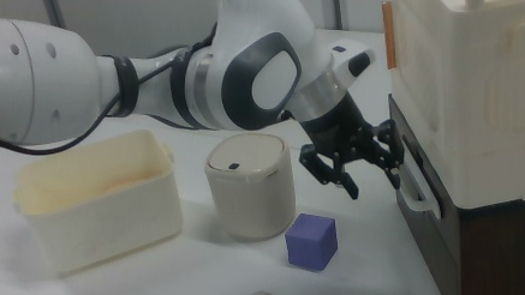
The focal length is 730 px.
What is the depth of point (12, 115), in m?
0.589
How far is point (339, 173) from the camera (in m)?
0.983
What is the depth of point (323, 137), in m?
0.911
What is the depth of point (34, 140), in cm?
62.2
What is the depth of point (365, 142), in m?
0.942
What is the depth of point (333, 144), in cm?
91.7
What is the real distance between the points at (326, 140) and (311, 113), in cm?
5.2
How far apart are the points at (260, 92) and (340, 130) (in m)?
0.162
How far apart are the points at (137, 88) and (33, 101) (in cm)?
21.7
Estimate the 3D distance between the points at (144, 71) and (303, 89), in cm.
18.1
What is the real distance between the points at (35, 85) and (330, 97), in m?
0.372
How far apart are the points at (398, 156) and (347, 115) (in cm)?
9.7
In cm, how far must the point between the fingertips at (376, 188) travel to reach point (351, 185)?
3.6
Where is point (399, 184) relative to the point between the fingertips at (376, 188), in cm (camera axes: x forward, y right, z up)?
-2.4, 2.9, 0.6
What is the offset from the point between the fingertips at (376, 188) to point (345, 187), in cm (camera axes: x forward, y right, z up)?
-0.9, -4.4, 0.2
